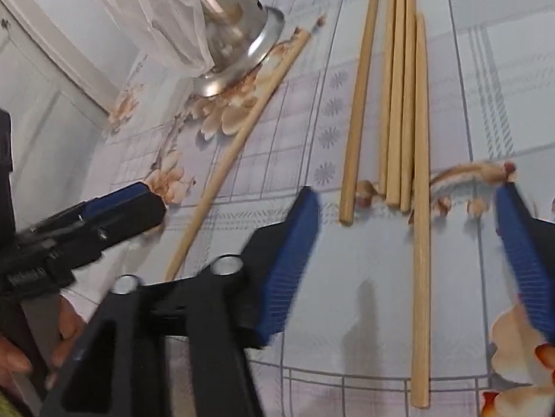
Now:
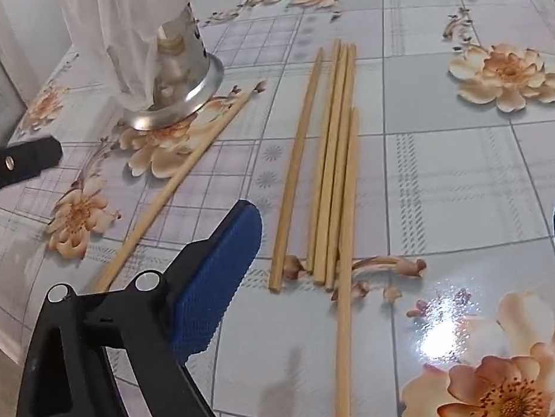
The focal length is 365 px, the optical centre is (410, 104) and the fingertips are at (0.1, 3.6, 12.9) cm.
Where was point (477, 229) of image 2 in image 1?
out of view
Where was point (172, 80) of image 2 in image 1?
[232, 41]
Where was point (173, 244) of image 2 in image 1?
[245, 196]
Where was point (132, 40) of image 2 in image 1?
[174, 8]
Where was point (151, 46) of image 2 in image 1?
[196, 9]
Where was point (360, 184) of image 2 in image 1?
[433, 90]
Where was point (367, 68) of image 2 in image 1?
out of view
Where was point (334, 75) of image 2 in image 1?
out of view
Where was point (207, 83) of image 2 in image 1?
[268, 33]
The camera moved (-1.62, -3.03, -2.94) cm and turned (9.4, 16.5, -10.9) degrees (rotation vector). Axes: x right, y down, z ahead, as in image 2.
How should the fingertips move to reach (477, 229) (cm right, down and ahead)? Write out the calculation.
Match in image 1: out of view, so can't triangulate
Depth by eye ≈ 21.0 cm
Right of the camera ≈ 4.1 cm
Down from the camera ≈ 7.6 cm
Offset = (right, down, depth) − fingertips = (4.1, 7.6, 21.0) − (0.1, 3.6, 12.9) = (4.0, 4.0, 8.1) cm
Between the fingers? no
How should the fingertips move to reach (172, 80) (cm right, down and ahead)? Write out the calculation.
Match in image 1: (232, 41)
Lens distortion: too large to triangulate
Depth by eye ≈ 27.0 cm
Right of the camera ≈ -20.9 cm
Down from the camera ≈ -2.1 cm
Offset = (right, down, depth) − fingertips = (-20.9, -2.1, 27.0) − (0.1, 3.6, 12.9) = (-21.0, -5.7, 14.1) cm
Between the fingers? no
